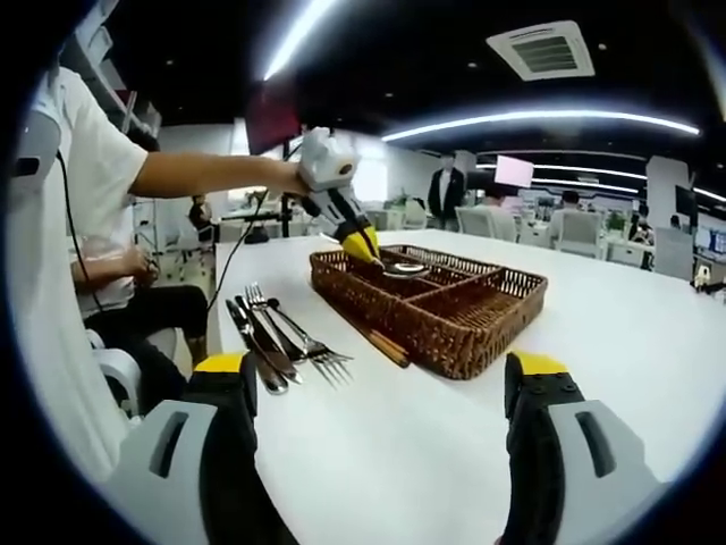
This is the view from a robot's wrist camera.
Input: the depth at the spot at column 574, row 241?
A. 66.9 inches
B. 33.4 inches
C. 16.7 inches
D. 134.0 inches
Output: A
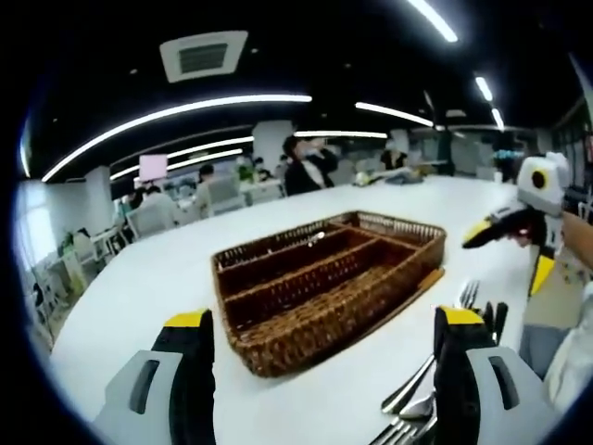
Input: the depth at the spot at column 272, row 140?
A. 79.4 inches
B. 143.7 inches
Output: B
